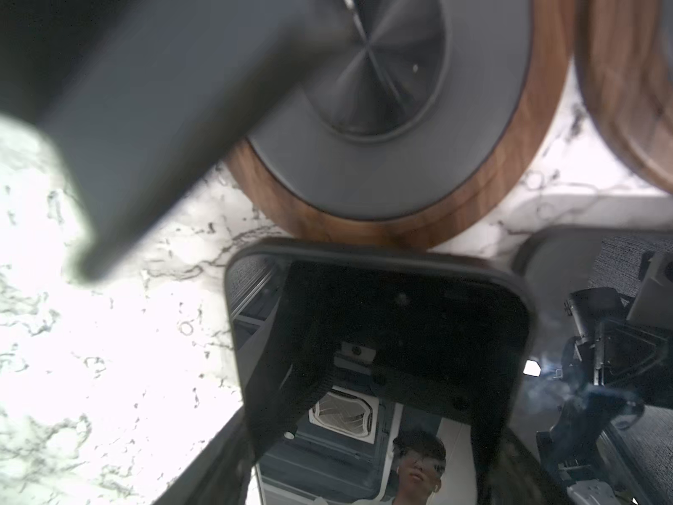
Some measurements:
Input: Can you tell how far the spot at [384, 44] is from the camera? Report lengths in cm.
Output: 6.1
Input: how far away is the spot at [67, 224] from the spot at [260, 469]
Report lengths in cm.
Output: 10.6
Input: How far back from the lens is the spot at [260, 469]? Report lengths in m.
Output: 0.104
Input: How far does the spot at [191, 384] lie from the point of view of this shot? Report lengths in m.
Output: 0.113
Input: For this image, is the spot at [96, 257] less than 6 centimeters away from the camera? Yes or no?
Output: no
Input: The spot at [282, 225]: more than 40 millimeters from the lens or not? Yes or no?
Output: yes
